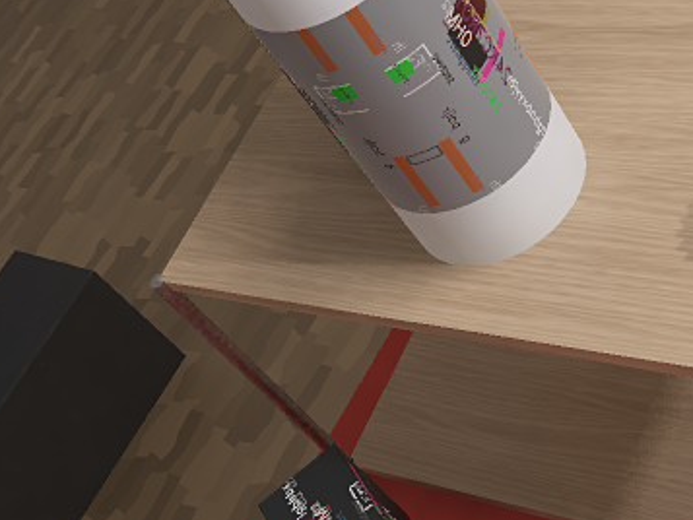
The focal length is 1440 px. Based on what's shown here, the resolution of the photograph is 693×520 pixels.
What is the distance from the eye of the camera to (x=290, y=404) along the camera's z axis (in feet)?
2.73

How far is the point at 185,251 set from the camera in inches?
29.77

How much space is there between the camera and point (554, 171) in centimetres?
61.9

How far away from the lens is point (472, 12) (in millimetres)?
564

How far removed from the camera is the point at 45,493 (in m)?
2.16

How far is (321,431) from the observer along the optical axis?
0.86 metres

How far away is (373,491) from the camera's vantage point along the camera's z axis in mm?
790

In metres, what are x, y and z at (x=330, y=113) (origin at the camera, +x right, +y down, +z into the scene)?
(-0.006, -0.059, 0.583)

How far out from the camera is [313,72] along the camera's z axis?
0.56 meters

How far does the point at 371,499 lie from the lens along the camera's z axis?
0.76 metres
